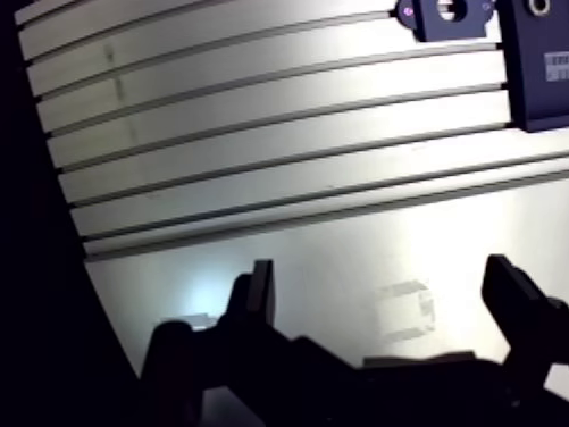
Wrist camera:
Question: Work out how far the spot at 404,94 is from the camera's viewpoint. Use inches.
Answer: 18.9

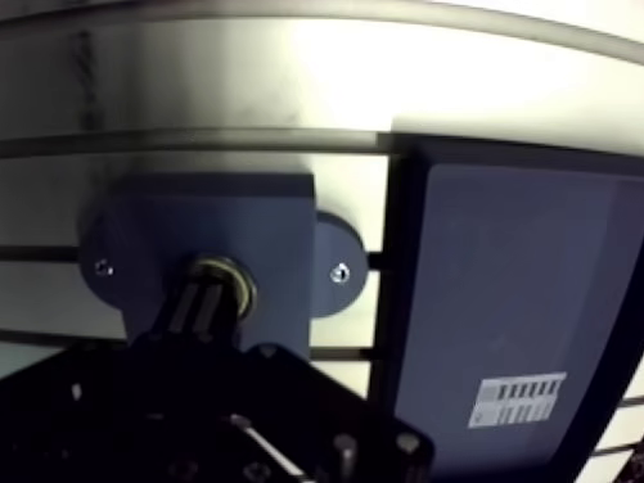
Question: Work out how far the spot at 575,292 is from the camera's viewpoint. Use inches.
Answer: 8.2

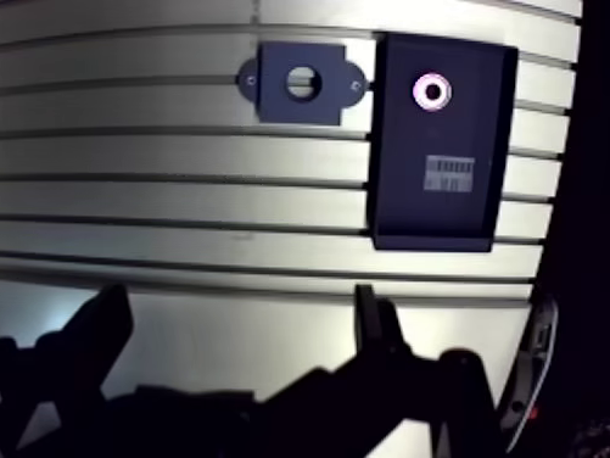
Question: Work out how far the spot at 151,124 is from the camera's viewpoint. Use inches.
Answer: 17.6

